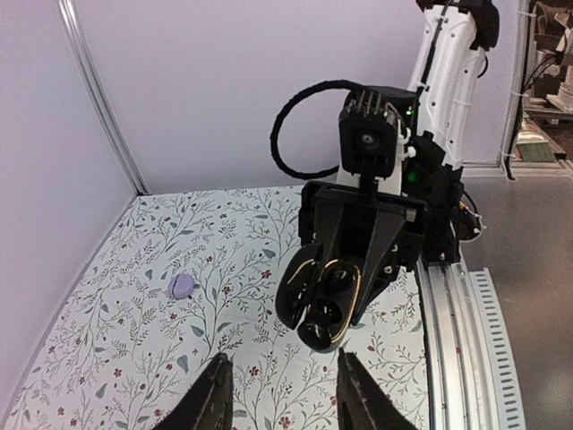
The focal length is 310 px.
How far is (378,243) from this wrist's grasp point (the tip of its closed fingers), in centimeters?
11.6

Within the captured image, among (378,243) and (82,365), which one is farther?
(82,365)

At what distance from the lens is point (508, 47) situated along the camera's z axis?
46.0 cm

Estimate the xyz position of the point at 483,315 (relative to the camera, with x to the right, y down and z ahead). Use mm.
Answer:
(301, 158, 377)

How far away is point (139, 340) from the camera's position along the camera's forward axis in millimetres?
452

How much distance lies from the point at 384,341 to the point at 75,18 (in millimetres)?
964

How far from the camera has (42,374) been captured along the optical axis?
40.0 centimetres

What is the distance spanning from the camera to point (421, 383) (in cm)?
32.9

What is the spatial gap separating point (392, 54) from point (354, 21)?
101 mm

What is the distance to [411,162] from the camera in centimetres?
30.9

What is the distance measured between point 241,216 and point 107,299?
340 mm

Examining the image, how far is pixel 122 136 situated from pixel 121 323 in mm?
531

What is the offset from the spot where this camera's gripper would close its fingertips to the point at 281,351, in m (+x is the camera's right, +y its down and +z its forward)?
(-0.004, 0.150, 0.316)

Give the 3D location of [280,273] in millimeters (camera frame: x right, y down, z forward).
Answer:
(-5, 108, 523)

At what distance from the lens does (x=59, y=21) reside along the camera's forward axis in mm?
515

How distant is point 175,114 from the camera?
27.90 inches

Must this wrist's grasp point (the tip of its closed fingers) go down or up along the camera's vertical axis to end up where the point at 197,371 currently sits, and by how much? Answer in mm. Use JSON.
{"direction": "down", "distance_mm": 186}

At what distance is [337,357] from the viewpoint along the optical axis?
387mm

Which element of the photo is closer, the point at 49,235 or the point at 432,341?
the point at 432,341

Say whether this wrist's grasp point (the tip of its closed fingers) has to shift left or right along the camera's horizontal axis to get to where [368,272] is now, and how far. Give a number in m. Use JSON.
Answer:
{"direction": "right", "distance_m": 0.050}

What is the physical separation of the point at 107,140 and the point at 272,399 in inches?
29.87

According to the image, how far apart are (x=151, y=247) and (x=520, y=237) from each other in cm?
76.9

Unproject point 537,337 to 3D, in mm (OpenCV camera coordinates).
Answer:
(379, 188, 320)

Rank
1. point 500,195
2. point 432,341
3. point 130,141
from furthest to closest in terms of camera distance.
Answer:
point 130,141 → point 500,195 → point 432,341

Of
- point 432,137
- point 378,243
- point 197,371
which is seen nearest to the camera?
point 378,243

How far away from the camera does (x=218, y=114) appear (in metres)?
0.694

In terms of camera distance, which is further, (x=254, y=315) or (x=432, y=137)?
(x=254, y=315)
